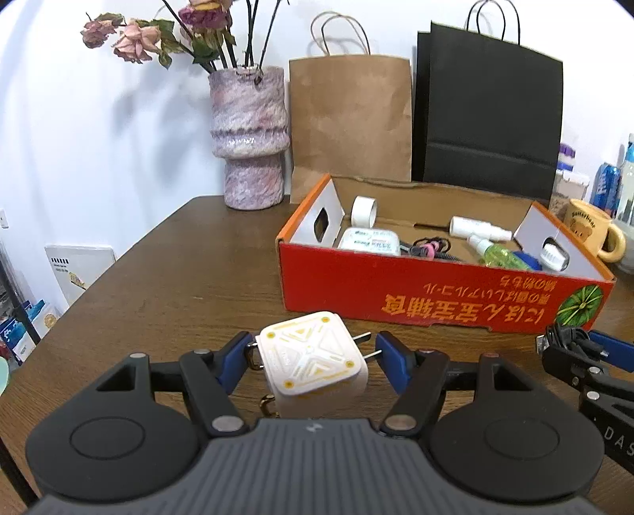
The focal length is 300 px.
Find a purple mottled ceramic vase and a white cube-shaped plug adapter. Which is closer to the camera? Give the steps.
Purple mottled ceramic vase: at (249, 120), depth ≈ 40.1 cm
White cube-shaped plug adapter: at (316, 369), depth ≈ 11.3 cm
Comparison: 11.3 < 40.1
Closer to the camera: white cube-shaped plug adapter
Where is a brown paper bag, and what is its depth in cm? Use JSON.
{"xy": [351, 104], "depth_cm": 42.8}
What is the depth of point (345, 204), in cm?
43.8
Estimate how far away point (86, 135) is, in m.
0.546
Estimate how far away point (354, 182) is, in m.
0.418
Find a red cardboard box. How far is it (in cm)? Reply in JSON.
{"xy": [348, 283], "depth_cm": 23.5}
